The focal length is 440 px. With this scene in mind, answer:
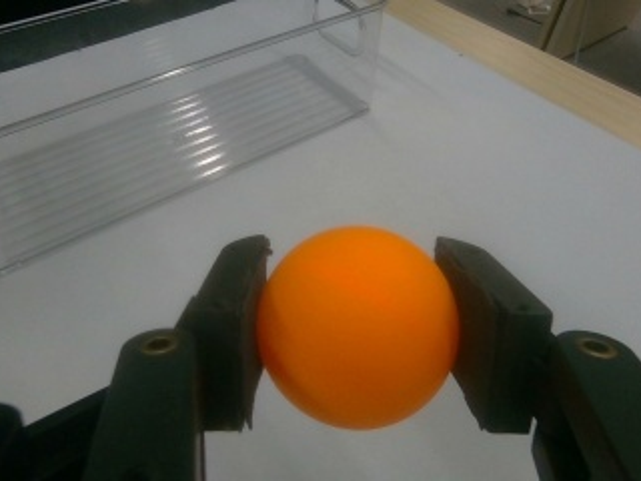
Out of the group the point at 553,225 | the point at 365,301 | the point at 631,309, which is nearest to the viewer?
the point at 365,301

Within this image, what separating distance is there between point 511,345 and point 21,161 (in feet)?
1.00

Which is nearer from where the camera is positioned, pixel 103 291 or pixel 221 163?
pixel 103 291

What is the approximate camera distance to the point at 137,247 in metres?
0.23

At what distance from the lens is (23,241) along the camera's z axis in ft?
0.75

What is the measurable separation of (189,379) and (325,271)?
29 millimetres

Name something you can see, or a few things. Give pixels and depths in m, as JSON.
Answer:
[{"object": "orange ball", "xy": [357, 327], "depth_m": 0.073}]

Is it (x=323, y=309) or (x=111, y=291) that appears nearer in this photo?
(x=323, y=309)

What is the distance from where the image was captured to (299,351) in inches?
2.96

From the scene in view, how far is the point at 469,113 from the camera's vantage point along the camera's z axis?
30.7 centimetres

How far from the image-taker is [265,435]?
17.2 cm

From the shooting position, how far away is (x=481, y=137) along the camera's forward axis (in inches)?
11.42

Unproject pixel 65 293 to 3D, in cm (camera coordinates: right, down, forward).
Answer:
(-12.6, 2.6, 21.1)

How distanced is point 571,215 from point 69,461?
26.1 cm

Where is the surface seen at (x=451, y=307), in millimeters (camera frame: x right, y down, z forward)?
(24, 13, 82)

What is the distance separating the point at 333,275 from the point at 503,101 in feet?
0.96

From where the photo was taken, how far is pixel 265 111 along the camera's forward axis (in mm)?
305

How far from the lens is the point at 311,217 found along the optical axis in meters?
0.24
